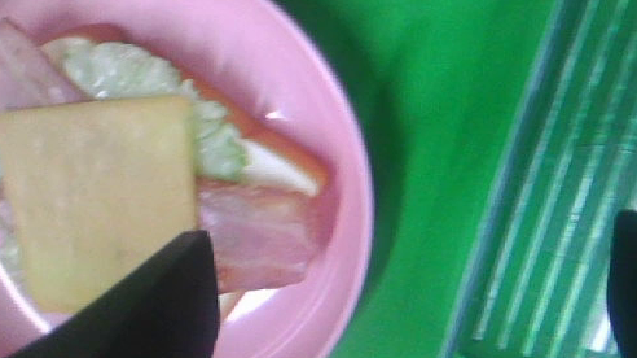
the slice at pixel 99,178 lateral offset	Left 118 mm.
side offset the bacon at pixel 21,78	Left 146 mm.
